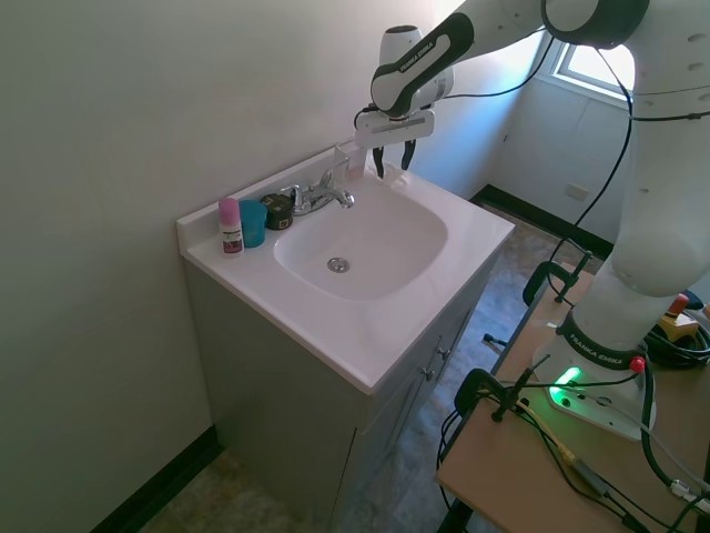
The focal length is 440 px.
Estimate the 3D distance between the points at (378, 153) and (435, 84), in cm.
24.9
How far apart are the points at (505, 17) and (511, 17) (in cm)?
1.0
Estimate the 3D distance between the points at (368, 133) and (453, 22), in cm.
35.6
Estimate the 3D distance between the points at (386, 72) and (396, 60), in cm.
10.7
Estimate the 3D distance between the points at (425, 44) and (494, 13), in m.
0.12
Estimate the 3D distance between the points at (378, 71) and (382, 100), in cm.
5.4
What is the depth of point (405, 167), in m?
1.13
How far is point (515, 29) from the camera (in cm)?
66.8
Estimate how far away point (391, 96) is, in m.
0.83
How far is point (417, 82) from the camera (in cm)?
78.1
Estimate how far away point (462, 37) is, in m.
0.69
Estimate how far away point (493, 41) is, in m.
0.69
